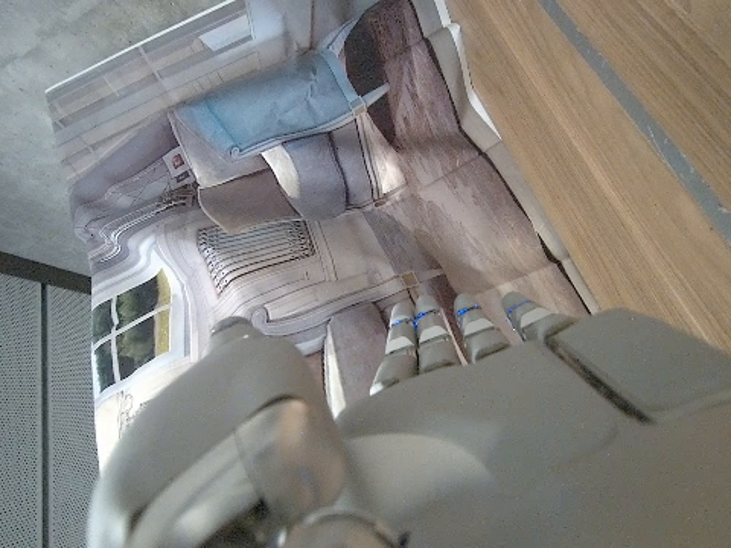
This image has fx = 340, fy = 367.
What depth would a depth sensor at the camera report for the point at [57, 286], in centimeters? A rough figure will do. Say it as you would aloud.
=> one hundred thirty-three centimetres
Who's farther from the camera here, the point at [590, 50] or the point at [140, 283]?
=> the point at [140, 283]
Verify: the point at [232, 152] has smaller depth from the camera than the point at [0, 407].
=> yes
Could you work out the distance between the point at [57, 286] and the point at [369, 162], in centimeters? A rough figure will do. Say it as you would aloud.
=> one hundred thirty-eight centimetres
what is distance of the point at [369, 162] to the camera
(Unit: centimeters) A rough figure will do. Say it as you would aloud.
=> sixty-five centimetres
